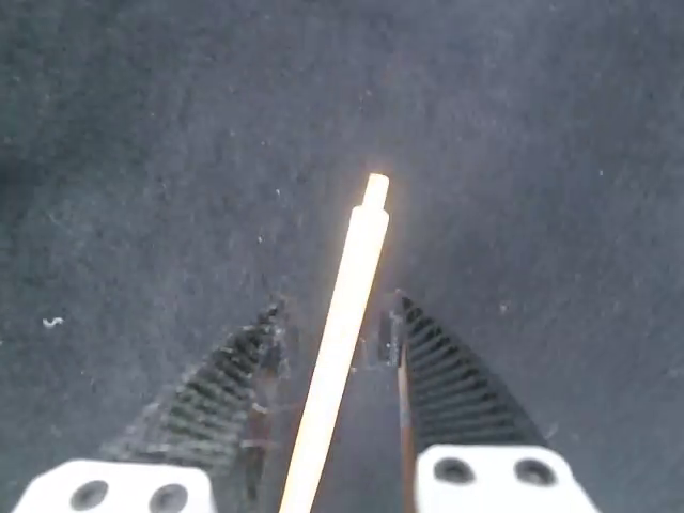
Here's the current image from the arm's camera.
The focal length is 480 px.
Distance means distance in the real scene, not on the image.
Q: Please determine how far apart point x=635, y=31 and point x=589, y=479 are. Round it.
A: 6 in
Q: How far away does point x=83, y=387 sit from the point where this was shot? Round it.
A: 6 in
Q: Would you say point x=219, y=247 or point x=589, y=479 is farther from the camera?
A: point x=589, y=479
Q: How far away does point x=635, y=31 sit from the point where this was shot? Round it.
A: 6 in
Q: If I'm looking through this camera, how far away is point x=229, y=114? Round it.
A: 5 in
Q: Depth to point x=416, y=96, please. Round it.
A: 6 in
